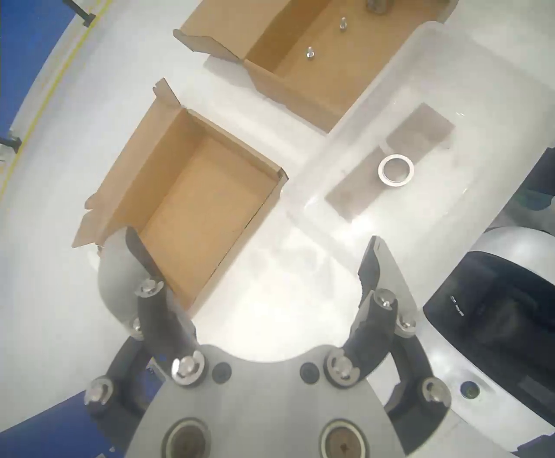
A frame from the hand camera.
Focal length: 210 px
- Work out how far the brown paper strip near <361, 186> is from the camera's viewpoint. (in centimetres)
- 32.6 cm
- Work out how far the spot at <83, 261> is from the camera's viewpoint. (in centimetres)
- 153.4 cm
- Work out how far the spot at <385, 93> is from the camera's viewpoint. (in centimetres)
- 30.1 cm
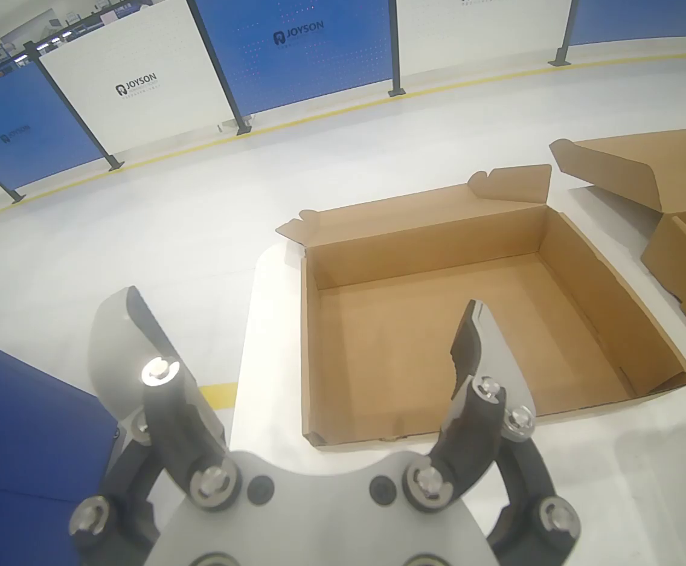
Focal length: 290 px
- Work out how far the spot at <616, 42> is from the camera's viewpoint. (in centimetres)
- 248.9 cm
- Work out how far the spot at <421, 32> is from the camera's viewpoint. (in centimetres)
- 239.7 cm
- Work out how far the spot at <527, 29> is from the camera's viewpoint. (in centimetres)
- 240.0 cm
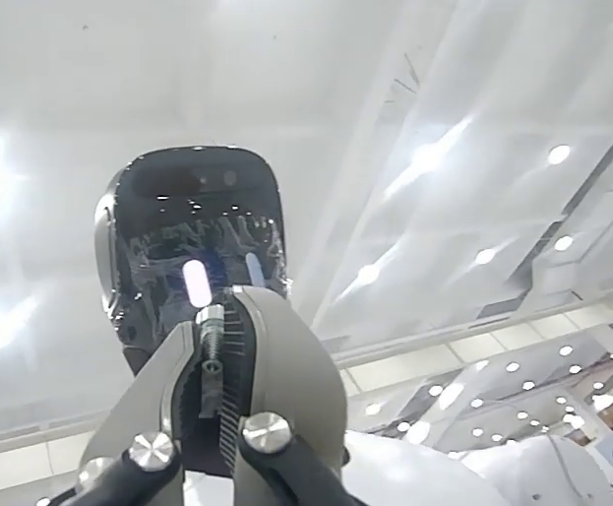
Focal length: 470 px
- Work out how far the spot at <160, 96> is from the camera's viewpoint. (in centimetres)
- 343.7 cm
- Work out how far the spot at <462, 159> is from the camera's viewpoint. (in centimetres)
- 482.1 cm
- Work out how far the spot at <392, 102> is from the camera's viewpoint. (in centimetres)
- 423.3 cm
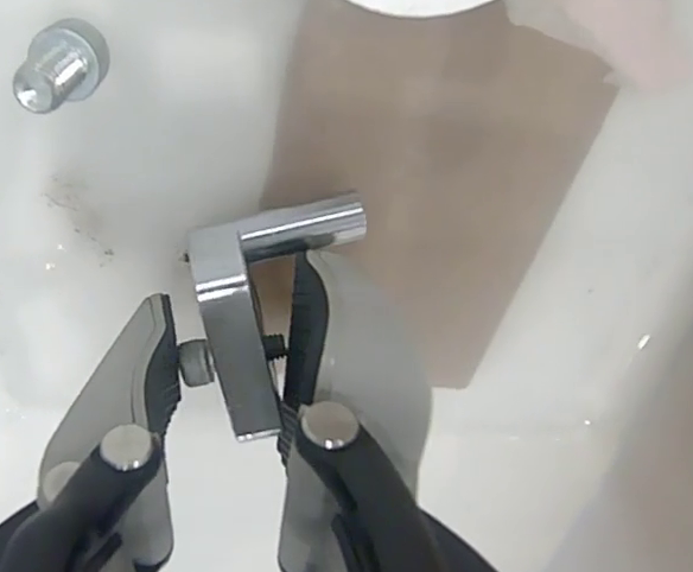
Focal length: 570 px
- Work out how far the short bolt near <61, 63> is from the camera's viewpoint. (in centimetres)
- 8.6 cm
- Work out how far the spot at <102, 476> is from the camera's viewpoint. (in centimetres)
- 7.7 cm
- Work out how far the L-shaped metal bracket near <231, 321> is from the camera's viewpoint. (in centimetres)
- 10.7 cm
